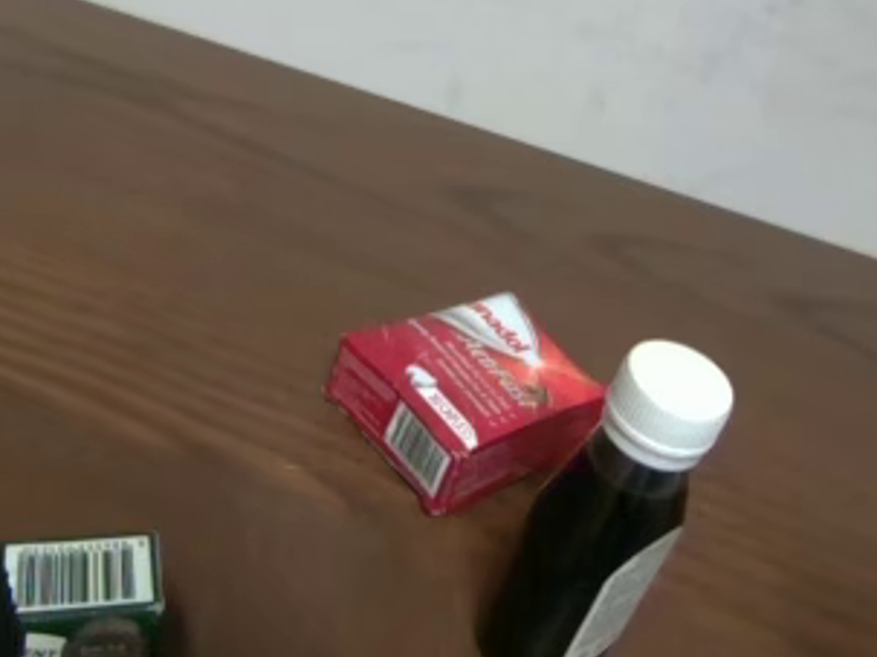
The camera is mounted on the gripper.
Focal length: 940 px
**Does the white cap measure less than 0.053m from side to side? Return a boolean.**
true

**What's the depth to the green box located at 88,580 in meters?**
0.206m

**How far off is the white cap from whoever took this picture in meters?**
0.243m

